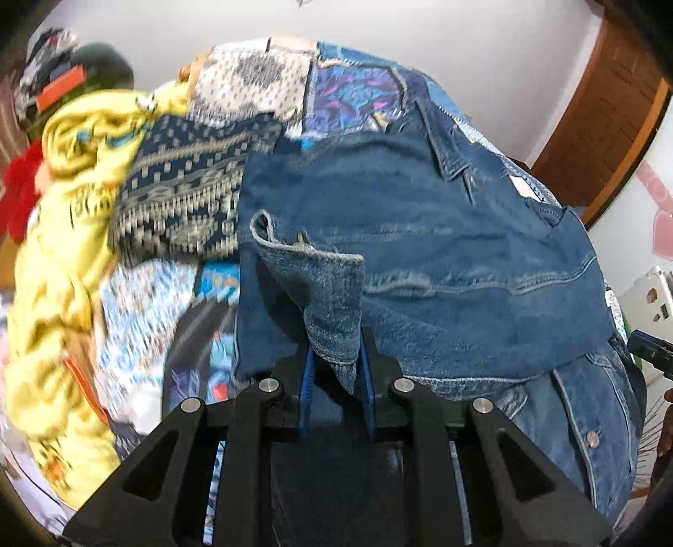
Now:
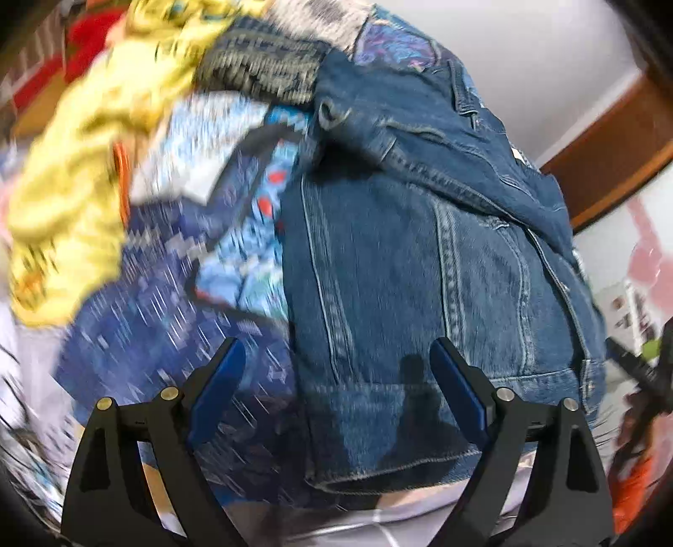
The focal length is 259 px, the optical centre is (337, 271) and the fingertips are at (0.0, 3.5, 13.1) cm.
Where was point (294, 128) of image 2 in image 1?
[228, 304]
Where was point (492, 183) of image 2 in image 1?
[508, 325]
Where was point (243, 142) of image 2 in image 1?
[174, 349]
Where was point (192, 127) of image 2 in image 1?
[123, 330]
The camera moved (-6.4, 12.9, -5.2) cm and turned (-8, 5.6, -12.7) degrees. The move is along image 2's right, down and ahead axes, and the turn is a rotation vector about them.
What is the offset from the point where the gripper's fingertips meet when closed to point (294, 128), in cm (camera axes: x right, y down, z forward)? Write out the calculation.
Match in image 1: (228, 304)
Lens distortion: too large to triangulate
Depth ≈ 23.9 cm
Right of the camera ≈ -4.5 cm
Down from the camera ≈ -14.9 cm
From the fingertips = (right, down, depth) - fingertips = (-4.5, -14.9, 23.9) - (0.0, 3.5, 13.1) = (-4.5, -18.4, 10.8) cm
Between the fingers? no
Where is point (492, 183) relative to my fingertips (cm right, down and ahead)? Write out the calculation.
Match in image 1: (508, 325)
Lens distortion: too large to triangulate
Depth ≈ 20.7 cm
Right of the camera ≈ 15.1 cm
Down from the camera ≈ -8.6 cm
From the fingertips = (right, down, depth) - fingertips = (15.1, -8.6, 20.7) - (0.0, 3.5, 13.1) = (15.1, -12.1, 7.6) cm
Between the fingers? no
